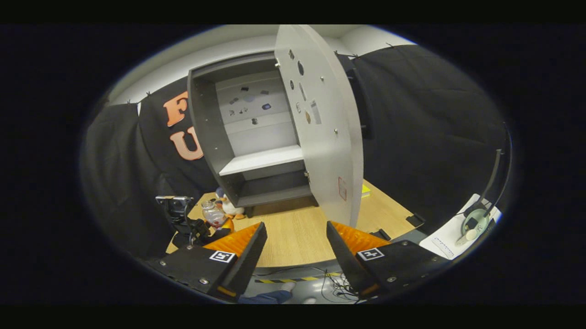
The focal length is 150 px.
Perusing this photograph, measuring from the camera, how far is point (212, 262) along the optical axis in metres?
0.061

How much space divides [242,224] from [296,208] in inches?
12.13

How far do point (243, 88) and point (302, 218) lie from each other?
0.910 meters

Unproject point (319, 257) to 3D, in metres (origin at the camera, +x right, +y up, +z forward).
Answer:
(0.092, -0.368, 0.426)

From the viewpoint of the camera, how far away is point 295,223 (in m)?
0.645

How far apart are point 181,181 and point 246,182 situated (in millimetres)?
779

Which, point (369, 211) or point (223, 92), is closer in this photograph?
point (369, 211)

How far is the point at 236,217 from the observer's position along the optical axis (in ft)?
2.396

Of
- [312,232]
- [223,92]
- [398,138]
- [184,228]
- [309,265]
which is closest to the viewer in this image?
[184,228]

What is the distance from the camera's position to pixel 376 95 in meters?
0.966

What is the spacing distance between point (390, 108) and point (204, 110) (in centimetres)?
130.7

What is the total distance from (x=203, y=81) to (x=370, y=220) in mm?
1087

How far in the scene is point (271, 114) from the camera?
0.844 metres

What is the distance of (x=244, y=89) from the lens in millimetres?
741

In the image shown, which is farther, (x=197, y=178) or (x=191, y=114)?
(x=197, y=178)

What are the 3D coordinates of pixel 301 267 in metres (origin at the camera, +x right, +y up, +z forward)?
(0.025, -0.401, 0.400)

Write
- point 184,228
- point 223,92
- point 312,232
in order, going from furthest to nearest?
1. point 223,92
2. point 312,232
3. point 184,228

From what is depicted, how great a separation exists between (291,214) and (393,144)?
1.049m

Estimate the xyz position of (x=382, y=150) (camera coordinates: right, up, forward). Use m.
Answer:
(0.804, 0.183, 1.144)

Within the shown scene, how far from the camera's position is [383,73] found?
0.786m

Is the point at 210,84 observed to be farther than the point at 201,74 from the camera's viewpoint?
Yes

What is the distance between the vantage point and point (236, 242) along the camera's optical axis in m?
0.100

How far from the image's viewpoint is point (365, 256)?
0.224ft
